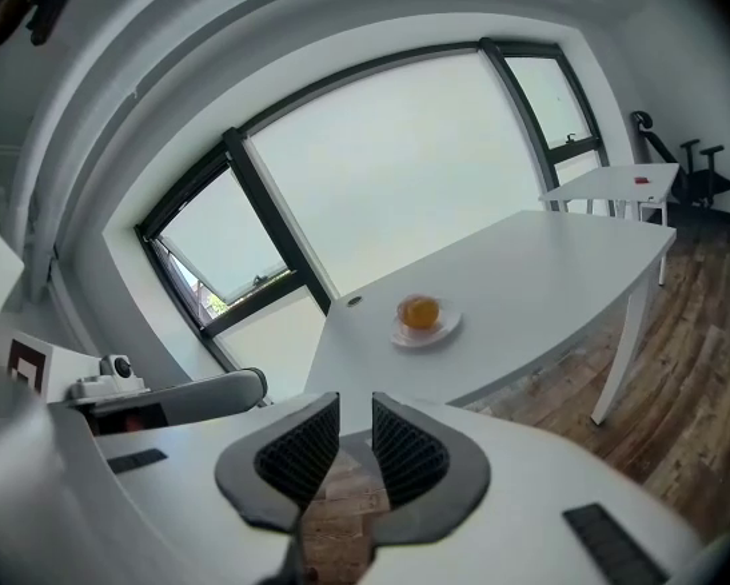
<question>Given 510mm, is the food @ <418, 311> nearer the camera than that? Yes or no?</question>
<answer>Yes</answer>
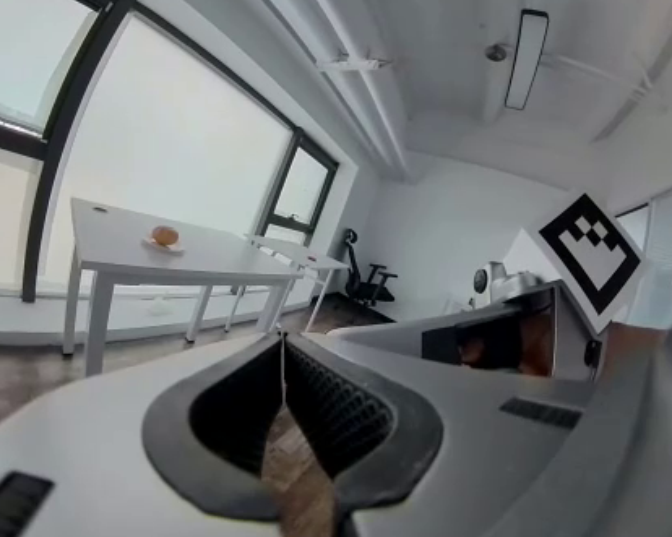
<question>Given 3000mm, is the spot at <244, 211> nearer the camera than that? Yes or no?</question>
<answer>Yes</answer>
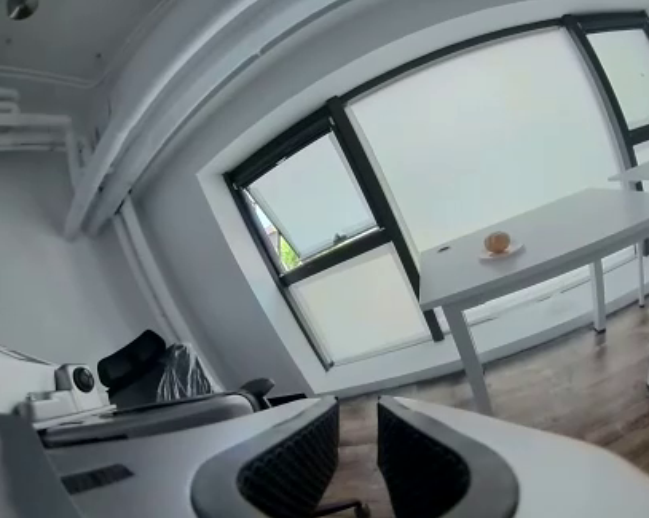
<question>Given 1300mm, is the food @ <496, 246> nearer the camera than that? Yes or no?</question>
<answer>Yes</answer>
